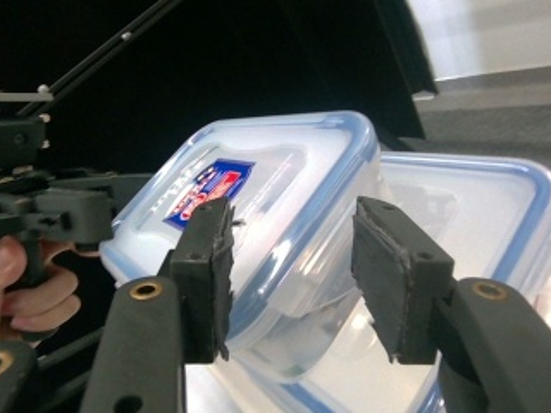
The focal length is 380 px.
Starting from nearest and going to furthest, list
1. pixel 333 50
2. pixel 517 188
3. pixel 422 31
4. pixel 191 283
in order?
pixel 191 283
pixel 517 188
pixel 333 50
pixel 422 31

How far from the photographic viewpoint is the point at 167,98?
45.93 inches

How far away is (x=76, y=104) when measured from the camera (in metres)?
1.006

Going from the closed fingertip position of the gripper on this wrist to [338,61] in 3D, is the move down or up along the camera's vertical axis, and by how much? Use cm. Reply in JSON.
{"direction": "up", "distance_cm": 52.0}

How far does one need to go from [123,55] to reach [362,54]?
75.3 cm

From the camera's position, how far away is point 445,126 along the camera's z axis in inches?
63.04

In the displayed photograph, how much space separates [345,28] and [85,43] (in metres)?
0.790

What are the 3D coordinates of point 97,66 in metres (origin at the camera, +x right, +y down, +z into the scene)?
(-0.490, -0.386, 1.006)

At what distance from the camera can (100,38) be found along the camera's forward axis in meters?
1.027

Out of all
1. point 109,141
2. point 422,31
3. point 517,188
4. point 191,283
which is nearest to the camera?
point 191,283

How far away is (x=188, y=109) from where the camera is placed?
1.217 metres

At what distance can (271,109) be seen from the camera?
55.59 inches

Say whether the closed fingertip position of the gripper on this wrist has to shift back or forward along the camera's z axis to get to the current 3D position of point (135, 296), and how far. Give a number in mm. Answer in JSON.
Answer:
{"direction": "back", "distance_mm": 48}

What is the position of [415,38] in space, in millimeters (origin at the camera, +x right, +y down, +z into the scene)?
(618, -742, 1668)

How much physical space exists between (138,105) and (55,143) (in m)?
0.258

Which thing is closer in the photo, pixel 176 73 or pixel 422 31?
pixel 176 73

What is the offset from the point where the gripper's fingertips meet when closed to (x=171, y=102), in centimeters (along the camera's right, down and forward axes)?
(-33.6, -33.8, 106.4)

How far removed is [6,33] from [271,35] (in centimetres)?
78.2

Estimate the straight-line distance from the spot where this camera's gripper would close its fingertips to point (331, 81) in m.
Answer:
1.372

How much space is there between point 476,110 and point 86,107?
1.467 metres

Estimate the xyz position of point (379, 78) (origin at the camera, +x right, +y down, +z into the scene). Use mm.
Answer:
(350, -432, 1272)

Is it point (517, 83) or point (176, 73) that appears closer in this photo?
point (176, 73)

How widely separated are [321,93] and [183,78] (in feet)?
1.690

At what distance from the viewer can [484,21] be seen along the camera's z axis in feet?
4.752

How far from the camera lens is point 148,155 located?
1.166 meters

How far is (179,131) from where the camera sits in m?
1.216

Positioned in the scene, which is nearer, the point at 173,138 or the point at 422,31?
the point at 173,138
